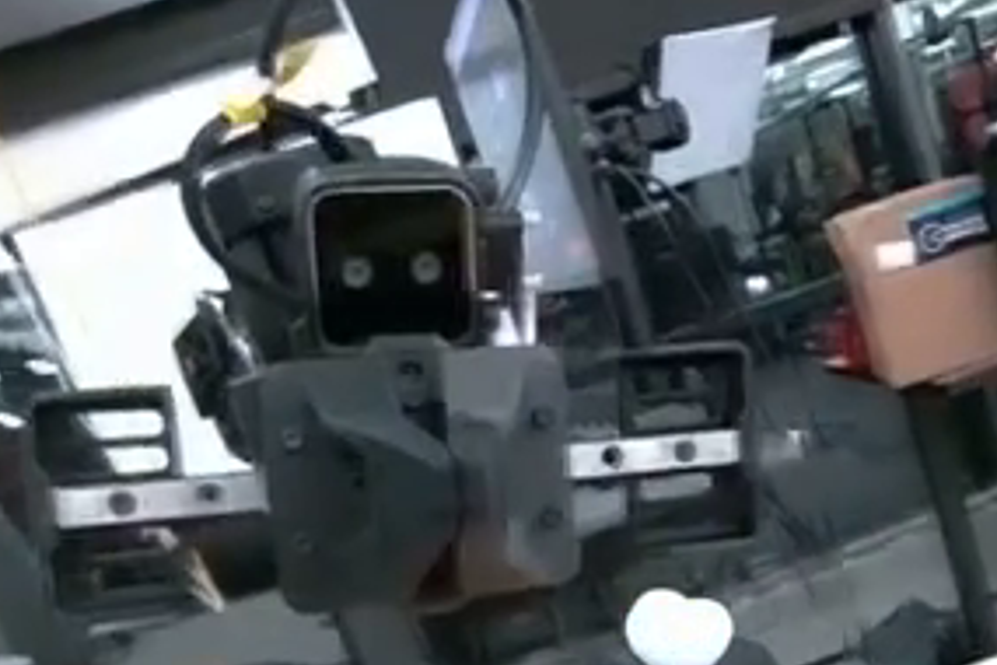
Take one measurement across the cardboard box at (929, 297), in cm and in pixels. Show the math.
True size: about 39.3 cm
Opposite edges: (900, 193), (953, 381)
Size in pixels = sqrt((953 - 900)^2 + (381 - 193)^2) = 195 px
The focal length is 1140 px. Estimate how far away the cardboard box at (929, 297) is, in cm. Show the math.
Depth = focal length * true size / size in pixels = 1140 * 39.3 / 195 = 229.8 cm
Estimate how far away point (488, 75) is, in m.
1.180
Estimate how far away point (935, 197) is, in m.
2.255
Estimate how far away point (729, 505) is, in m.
0.319
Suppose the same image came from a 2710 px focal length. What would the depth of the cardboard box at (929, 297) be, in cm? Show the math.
Depth = focal length * true size / size in pixels = 2710 * 39.3 / 195 = 546.2 cm
